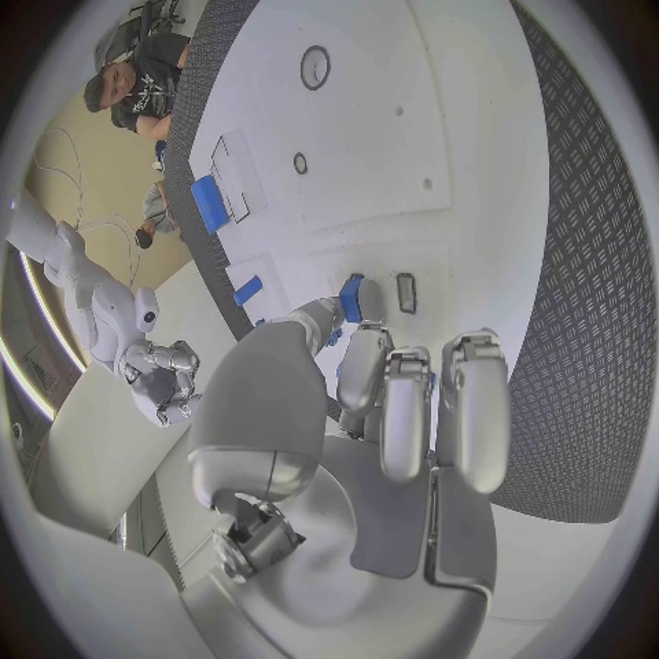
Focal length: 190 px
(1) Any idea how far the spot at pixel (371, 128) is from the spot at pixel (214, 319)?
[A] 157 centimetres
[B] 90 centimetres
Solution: [A] 157 centimetres
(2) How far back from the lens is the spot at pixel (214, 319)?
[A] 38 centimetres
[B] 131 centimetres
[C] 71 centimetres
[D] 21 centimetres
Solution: [B] 131 centimetres
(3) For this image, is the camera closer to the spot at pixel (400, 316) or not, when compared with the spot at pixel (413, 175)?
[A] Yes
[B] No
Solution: [B] No
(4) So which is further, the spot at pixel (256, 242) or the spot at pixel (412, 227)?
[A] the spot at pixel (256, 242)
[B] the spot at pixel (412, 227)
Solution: [A] the spot at pixel (256, 242)
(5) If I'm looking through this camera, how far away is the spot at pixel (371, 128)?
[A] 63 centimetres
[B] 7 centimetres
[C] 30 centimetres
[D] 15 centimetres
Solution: [B] 7 centimetres
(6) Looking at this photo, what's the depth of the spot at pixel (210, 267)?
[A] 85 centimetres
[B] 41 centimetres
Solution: [B] 41 centimetres
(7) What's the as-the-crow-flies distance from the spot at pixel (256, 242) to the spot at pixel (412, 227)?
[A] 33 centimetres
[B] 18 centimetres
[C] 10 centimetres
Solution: [B] 18 centimetres
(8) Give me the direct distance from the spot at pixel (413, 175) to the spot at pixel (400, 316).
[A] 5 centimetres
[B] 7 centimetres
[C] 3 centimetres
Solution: [B] 7 centimetres
